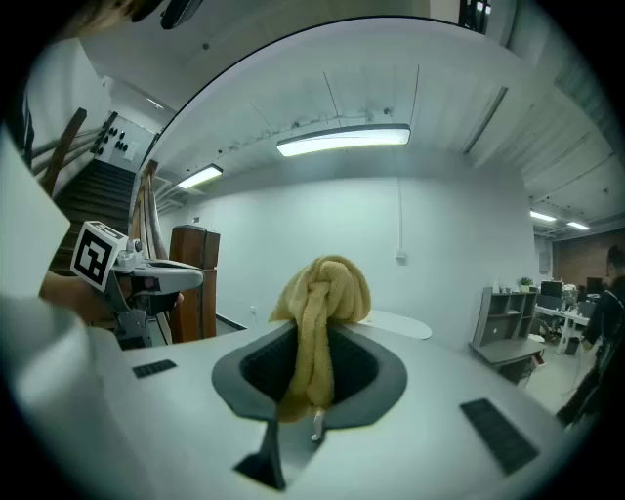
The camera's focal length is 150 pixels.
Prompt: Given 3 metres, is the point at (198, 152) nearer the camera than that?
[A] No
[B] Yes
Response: [B] Yes

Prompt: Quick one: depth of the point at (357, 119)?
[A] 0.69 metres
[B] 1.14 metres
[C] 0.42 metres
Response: [B] 1.14 metres

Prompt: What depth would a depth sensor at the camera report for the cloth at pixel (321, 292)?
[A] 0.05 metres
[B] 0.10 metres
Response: [B] 0.10 metres

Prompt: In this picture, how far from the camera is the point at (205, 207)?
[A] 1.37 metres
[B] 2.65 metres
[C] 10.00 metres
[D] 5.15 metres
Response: [B] 2.65 metres

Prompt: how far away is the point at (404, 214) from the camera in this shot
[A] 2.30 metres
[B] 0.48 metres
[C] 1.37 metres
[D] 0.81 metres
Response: [C] 1.37 metres

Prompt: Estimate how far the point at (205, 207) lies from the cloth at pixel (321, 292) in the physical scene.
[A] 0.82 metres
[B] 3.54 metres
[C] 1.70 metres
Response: [B] 3.54 metres

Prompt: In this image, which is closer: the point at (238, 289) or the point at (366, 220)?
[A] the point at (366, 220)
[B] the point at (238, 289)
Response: [A] the point at (366, 220)

